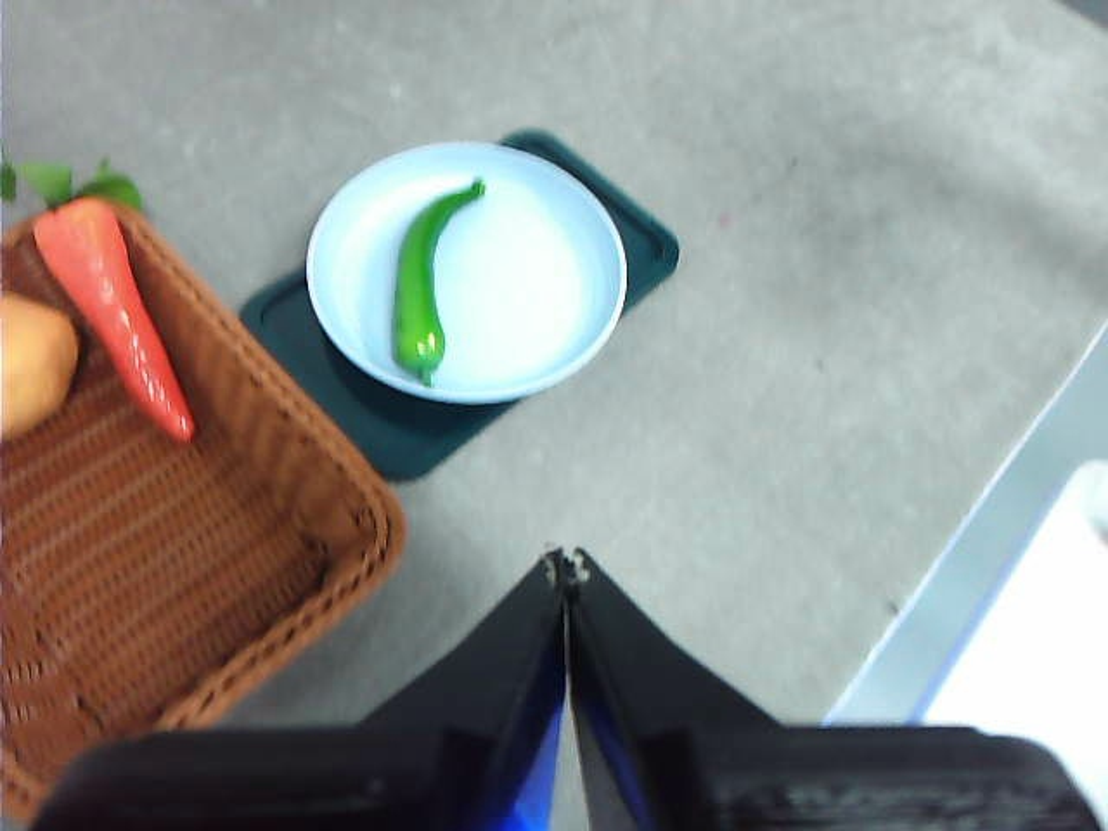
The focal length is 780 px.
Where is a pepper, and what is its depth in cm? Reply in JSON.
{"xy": [418, 328], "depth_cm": 47.7}
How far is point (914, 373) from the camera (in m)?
0.535
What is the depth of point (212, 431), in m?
0.446
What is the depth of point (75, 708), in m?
0.368
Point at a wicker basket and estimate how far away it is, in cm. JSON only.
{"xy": [170, 570], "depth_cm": 40.8}
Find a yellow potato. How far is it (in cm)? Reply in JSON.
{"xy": [40, 336], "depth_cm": 41.1}
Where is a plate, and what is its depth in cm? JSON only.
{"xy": [528, 258], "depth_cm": 54.4}
